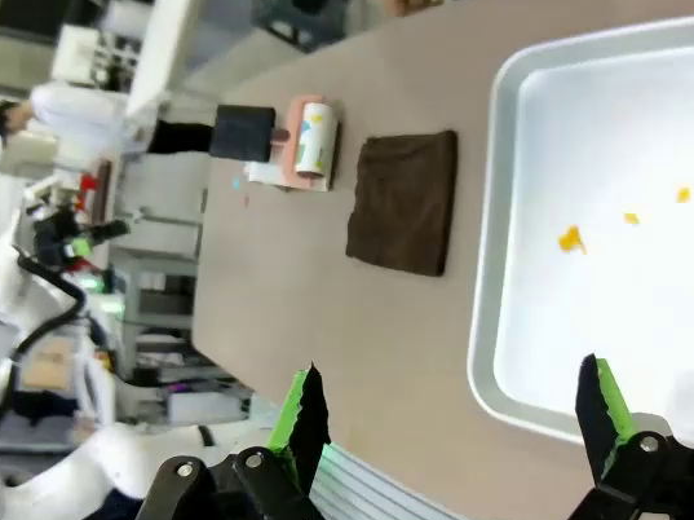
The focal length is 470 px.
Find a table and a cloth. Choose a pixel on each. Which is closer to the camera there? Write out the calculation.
Table: pixel (339, 300), depth ≈ 62.9 cm
Cloth: pixel (403, 202), depth ≈ 55.1 cm
Comparison: 55.1 < 62.9
Answer: cloth
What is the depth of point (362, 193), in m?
0.606
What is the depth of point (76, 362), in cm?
254.9
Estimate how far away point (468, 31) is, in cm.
50.8
